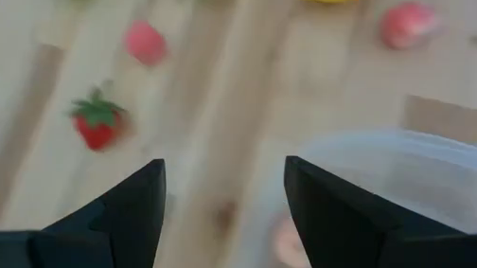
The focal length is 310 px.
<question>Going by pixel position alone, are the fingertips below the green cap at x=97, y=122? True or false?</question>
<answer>True.</answer>
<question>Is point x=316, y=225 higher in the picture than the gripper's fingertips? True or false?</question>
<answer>False.</answer>
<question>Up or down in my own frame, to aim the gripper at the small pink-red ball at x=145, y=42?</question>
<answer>The gripper should go up.</answer>
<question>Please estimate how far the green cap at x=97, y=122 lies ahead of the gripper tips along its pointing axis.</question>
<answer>Still 4.0in.</answer>
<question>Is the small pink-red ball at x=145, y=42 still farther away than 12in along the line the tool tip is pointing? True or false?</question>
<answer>False</answer>
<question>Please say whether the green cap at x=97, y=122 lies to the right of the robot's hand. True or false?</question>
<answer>False</answer>
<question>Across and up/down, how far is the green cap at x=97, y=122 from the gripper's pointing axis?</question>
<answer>Go 3.1in to the left and 0.8in down.</answer>
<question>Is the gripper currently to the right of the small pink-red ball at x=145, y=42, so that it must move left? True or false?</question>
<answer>True</answer>
